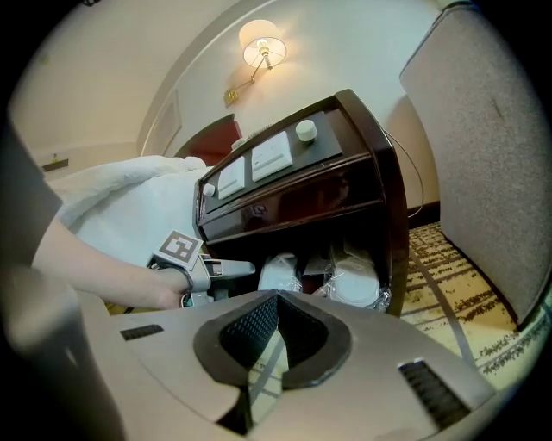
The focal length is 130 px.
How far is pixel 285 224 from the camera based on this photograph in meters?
0.235

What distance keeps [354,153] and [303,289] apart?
0.314m

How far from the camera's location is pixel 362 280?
0.701ft

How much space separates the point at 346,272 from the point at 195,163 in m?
0.853

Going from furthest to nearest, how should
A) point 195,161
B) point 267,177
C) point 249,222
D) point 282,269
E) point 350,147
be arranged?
point 195,161, point 282,269, point 249,222, point 267,177, point 350,147

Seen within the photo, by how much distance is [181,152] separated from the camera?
107.1 centimetres

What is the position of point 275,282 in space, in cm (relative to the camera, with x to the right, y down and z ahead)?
(0.0, 14.7, 31.7)

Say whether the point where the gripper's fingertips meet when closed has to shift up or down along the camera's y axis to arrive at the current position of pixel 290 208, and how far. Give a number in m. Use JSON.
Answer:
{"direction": "up", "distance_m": 0.080}

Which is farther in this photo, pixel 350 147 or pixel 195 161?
pixel 195 161

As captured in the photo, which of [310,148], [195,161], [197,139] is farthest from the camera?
[197,139]

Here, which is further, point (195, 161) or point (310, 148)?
point (195, 161)

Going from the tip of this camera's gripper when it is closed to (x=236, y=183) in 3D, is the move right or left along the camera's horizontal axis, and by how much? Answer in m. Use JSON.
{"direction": "left", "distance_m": 0.079}

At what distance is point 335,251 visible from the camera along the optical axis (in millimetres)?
338

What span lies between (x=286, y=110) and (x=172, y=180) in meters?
0.684

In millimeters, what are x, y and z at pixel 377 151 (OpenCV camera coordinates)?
(136, -98, 134)

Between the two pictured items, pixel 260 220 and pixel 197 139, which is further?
pixel 197 139

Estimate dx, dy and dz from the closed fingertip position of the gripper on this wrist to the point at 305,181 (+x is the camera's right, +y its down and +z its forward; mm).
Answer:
(55, -122, 91)

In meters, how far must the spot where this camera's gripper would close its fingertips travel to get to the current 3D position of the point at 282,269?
0.252

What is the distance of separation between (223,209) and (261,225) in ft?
0.364

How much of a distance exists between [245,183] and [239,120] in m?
0.788

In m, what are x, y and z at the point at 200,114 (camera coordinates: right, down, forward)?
(-0.654, -0.964, 0.838)

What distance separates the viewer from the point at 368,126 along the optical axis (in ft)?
0.459

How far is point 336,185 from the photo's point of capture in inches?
7.08

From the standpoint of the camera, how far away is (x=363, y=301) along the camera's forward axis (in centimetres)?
17.9

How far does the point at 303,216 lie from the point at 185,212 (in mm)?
399

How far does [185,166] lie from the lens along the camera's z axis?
552 mm

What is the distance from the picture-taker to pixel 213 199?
336mm
